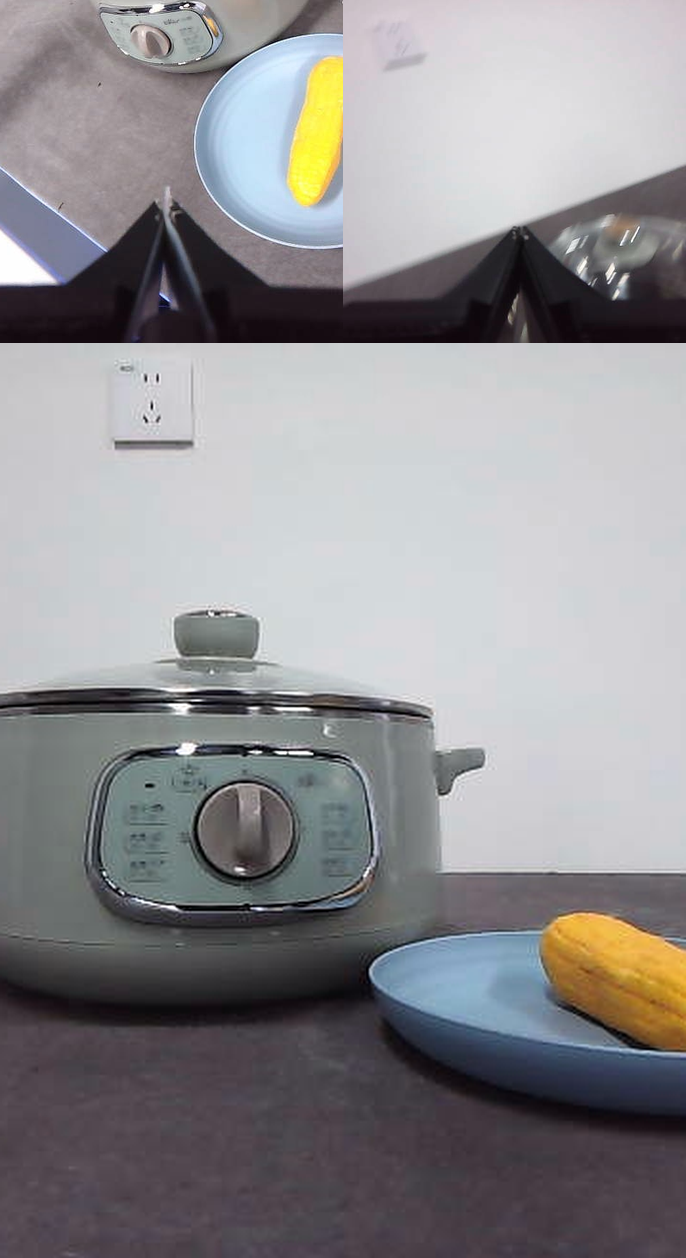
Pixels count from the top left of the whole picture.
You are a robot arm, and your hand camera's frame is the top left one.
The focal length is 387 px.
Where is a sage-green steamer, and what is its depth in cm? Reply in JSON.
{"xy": [262, 7], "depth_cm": 34.9}
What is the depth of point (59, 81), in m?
0.517
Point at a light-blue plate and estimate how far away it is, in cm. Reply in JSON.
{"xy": [245, 146], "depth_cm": 36.4}
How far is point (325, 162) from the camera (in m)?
0.298
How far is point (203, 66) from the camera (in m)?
0.392
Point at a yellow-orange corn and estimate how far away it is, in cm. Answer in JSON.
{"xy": [324, 130], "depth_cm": 30.8}
